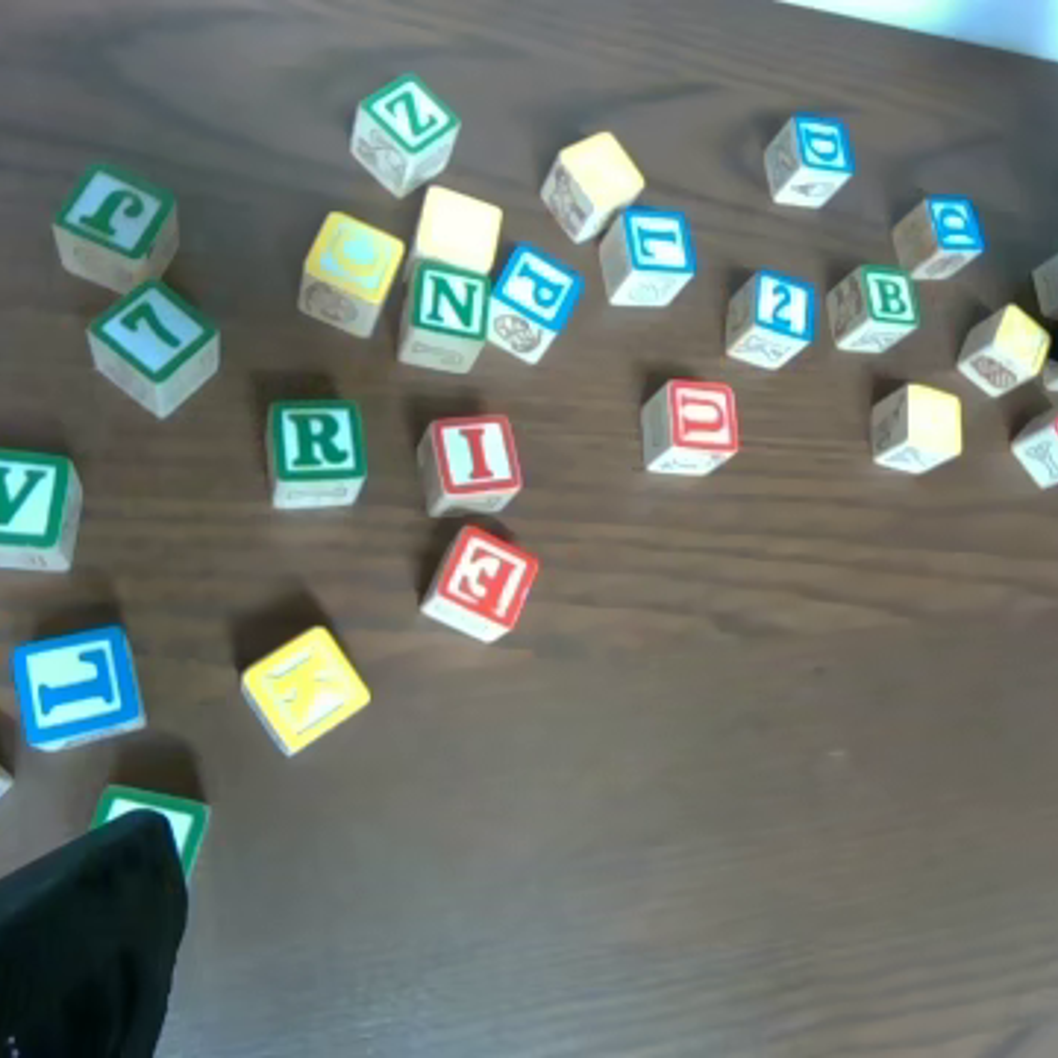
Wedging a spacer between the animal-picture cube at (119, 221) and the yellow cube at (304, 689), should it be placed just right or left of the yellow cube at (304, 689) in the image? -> left
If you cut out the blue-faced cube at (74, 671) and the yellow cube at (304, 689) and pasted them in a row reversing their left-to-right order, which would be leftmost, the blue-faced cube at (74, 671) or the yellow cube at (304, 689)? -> the yellow cube
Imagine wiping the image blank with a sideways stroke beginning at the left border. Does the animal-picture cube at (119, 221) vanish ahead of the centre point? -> yes
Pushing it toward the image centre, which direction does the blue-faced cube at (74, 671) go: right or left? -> right
